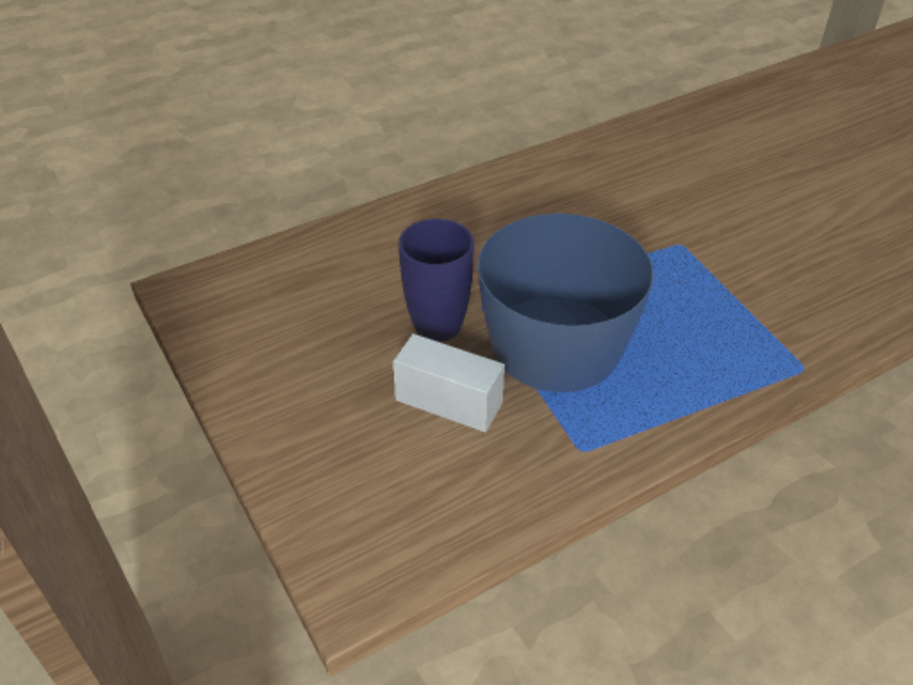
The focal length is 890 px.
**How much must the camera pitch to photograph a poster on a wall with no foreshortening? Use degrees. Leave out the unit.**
45

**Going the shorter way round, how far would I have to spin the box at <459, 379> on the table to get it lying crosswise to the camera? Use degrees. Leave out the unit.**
25

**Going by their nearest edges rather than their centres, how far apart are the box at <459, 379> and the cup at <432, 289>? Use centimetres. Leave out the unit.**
4.0

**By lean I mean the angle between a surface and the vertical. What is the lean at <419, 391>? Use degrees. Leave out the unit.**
0

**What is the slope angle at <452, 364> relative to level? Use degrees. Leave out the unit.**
0

